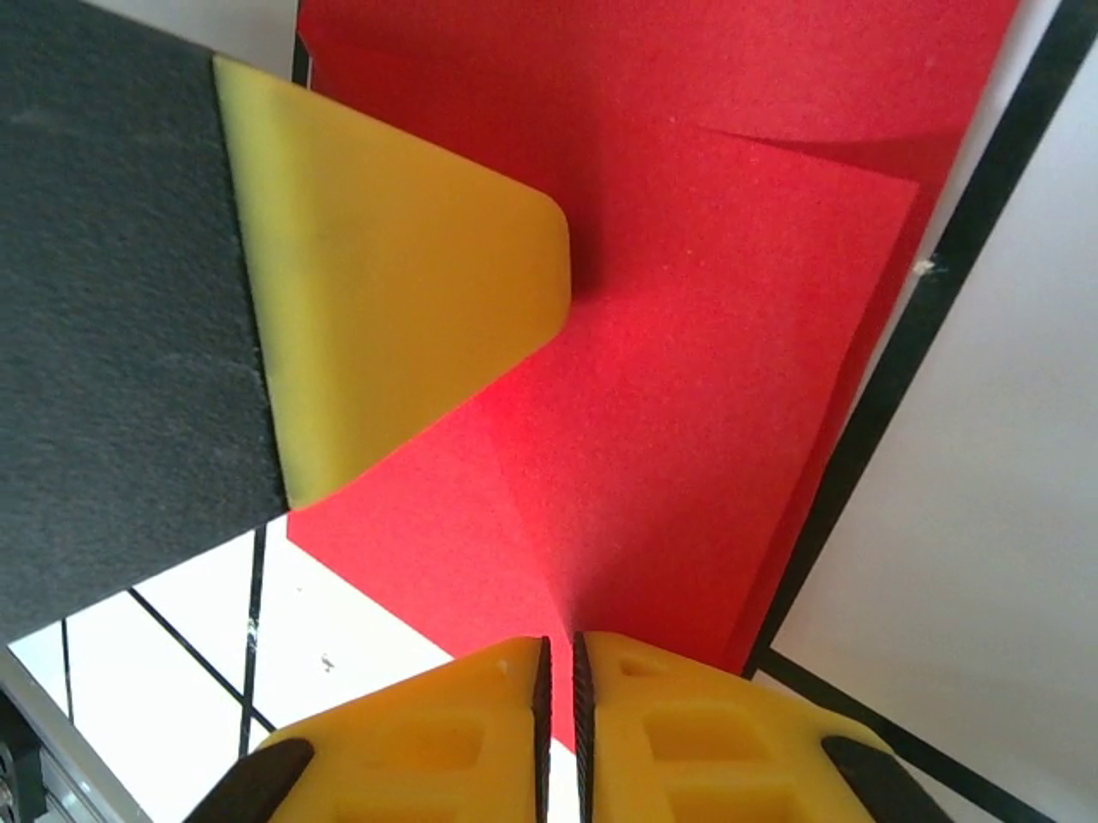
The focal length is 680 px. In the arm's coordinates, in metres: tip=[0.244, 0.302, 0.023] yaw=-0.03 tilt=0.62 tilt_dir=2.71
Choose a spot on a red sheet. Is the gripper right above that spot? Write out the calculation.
Red sheet: at (745, 158)
Going straight down, the gripper lands at: (605, 629)
Error right in the image ≈ 0.019 m
Error up in the image ≈ 0.066 m
Image right, in the arm's axes = (cos(yaw), sin(yaw)) = (cos(-0.03), sin(-0.03)) = (1.000, -0.030)
Image up, in the arm's axes = (-sin(yaw), cos(yaw)) = (0.030, 1.000)
Move = error right × image right + error up × image up = 0.019 × (1.000, -0.030) + 0.066 × (0.030, 1.000) = (0.021, 0.065) m
Goal = tip + move = (0.244, 0.302) + (0.021, 0.065) = (0.265, 0.367) m
Length of the move = √(0.021² + 0.065²) = 0.068 m
Lined up (within 0.02 m)? 0.068 ≥ 0.02, so no
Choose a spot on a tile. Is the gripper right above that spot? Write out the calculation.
Tile: at (158, 719)
Going straight down, the gripper lands at: (605, 629)
Error right in the image ≈ -0.160 m
Error up in the image ≈ -0.082 m
Image right, in the arm's axes = (cos(yaw), sin(yaw)) = (cos(-0.03), sin(-0.03)) = (1.000, -0.030)
Image up, in the arm's axes = (-sin(yaw), cos(yaw)) = (0.030, 1.000)
Move = error right × image right + error up × image up = -0.160 × (1.000, -0.030) + (-0.082) × (0.030, 1.000) = (-0.162, -0.077) m
Goal = tip + move = (0.244, 0.302) + (-0.162, -0.077) = (0.082, 0.225) m
Length of the move = √((-0.162)² + (-0.077)²) = 0.179 m
Lined up (within 0.02 m)? 0.179 ≥ 0.02, so no
